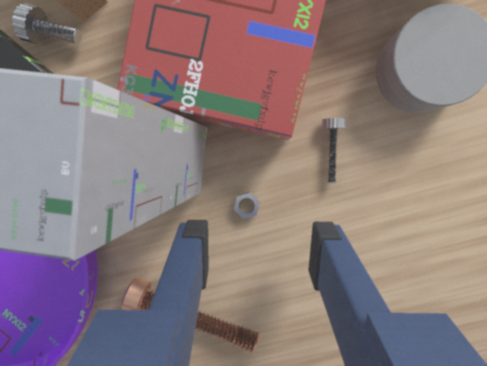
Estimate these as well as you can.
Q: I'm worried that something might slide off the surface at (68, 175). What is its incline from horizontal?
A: ~0°
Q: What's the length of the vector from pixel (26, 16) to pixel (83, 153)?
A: ~16 centimetres
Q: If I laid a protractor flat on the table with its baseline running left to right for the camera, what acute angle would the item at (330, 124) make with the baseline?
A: ~89°
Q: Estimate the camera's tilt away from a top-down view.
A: ~6°
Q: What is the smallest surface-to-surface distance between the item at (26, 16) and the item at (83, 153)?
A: ~5 centimetres
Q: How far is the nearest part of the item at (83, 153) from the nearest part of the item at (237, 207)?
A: ~2 centimetres
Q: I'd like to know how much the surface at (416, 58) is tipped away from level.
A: ~0°
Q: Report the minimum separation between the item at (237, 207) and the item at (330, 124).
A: ~4 centimetres
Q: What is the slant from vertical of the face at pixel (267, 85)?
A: ~90°
